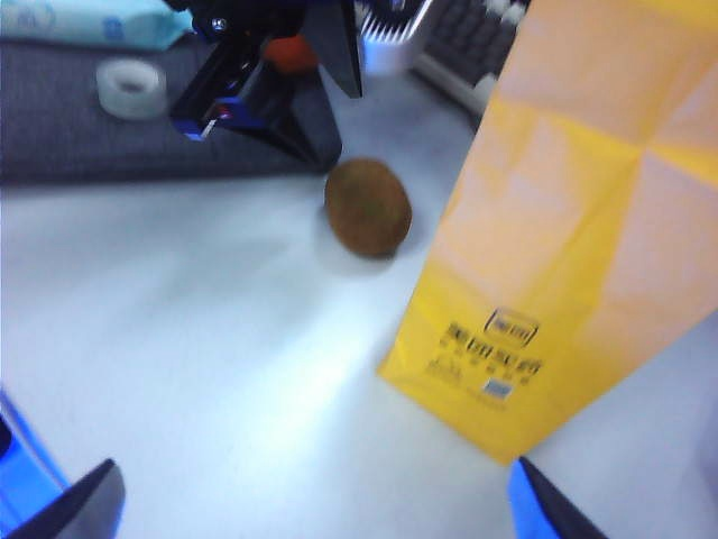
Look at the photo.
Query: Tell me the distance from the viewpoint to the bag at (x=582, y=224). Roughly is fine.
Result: Estimated at 171 mm.
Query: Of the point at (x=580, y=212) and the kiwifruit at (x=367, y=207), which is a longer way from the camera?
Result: The kiwifruit at (x=367, y=207) lies farther out.
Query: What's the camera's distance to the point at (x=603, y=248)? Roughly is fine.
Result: I'd say 172 mm.
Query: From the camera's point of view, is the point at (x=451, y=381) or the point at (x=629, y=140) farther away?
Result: That would be the point at (x=451, y=381).
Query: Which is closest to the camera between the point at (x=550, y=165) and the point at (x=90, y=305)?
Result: The point at (x=550, y=165) is the nearer one.
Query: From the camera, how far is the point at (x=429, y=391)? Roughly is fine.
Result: Roughly 292 mm from the viewpoint.
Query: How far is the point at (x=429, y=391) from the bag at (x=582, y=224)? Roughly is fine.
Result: approx 152 mm
